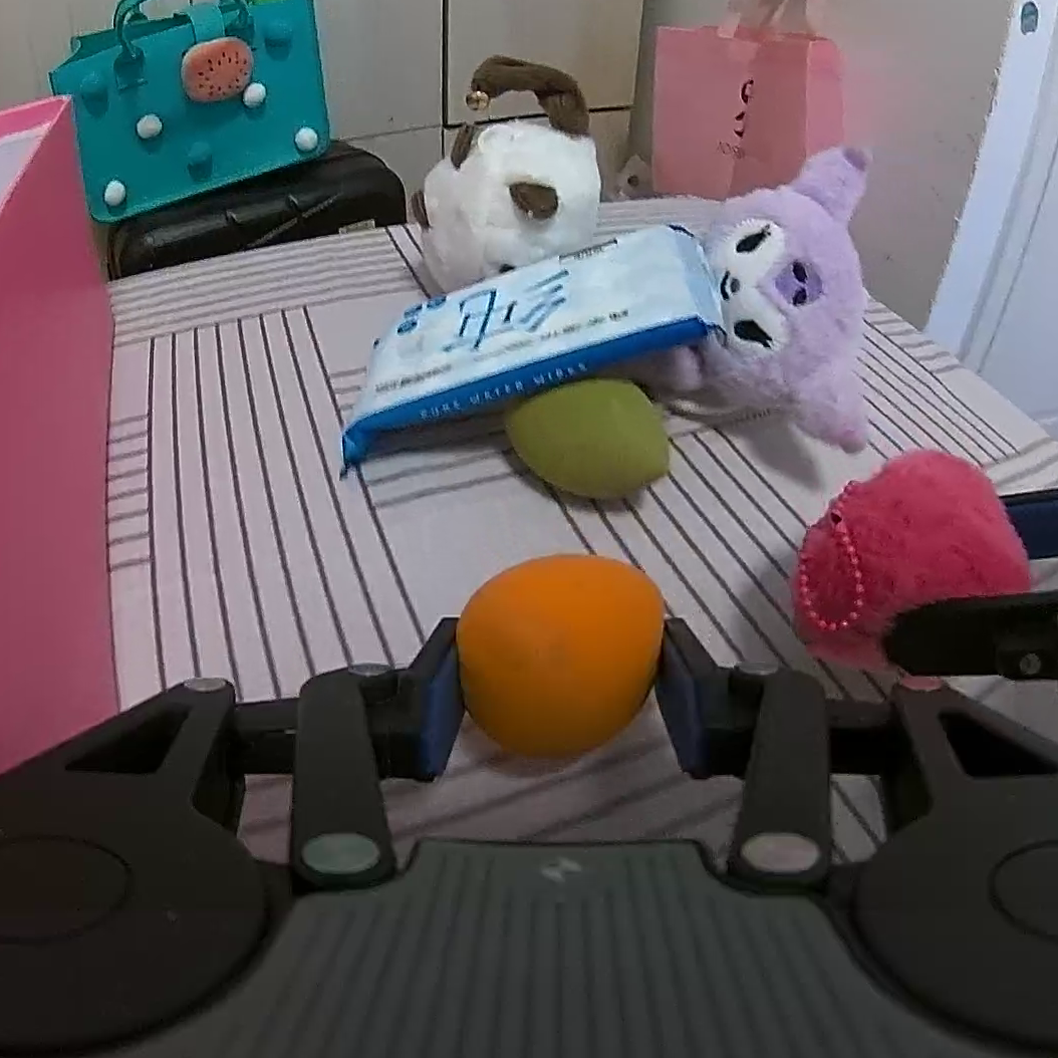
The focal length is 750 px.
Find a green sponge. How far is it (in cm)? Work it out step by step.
Location: (590, 439)
Opposite edges: (518, 459), (665, 425)
Span in pixels = sqrt((665 - 518)**2 + (459 - 425)**2) = 151 px
Real span ~ 4.7 cm
Depth = focal length * real span / span in pixels = 750 * 4.7 / 151 = 23.3 cm
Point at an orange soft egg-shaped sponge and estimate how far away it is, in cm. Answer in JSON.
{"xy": [560, 650], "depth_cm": 12.9}
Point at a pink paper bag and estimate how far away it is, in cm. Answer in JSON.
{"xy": [742, 102], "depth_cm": 86.4}
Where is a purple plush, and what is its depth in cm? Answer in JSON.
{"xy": [794, 303], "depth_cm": 23.3}
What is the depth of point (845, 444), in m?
0.24
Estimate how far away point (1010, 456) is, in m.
0.28
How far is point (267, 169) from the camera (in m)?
0.77
